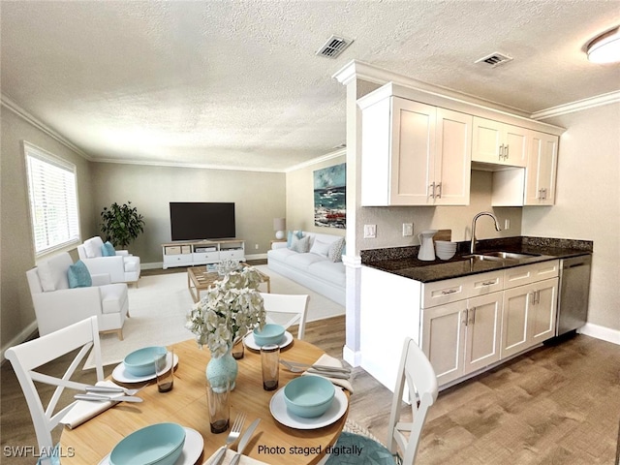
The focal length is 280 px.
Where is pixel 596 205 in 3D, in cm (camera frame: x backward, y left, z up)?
(-301, -305, 28)

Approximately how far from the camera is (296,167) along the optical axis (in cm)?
747

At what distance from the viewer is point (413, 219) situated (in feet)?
8.91

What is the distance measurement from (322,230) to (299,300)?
16.1 feet

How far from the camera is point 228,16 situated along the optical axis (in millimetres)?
1699

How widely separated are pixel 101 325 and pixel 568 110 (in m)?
5.58

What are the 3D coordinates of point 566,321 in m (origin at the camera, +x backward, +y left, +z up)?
(-2.88, -2.61, -0.90)

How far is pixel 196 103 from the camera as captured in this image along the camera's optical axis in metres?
3.07

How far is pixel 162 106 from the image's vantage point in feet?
10.3

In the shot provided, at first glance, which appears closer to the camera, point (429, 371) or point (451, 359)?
point (429, 371)

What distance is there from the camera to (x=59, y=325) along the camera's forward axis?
9.21 feet

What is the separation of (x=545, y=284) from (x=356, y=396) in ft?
6.77

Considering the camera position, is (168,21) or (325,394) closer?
(325,394)

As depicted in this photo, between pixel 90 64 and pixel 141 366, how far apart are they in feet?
8.01

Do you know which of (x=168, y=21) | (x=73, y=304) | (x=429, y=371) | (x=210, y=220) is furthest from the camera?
(x=210, y=220)

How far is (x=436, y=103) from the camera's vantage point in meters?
2.28

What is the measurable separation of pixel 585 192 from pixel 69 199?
23.9ft

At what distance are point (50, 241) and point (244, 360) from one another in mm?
4361

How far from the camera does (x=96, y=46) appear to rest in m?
2.03

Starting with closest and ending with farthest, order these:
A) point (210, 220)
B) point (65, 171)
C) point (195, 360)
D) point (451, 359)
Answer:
point (195, 360), point (451, 359), point (65, 171), point (210, 220)

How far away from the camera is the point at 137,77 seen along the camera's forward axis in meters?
2.48

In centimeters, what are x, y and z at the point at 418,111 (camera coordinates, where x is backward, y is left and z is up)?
(-221, -85, 94)

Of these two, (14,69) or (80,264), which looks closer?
(14,69)
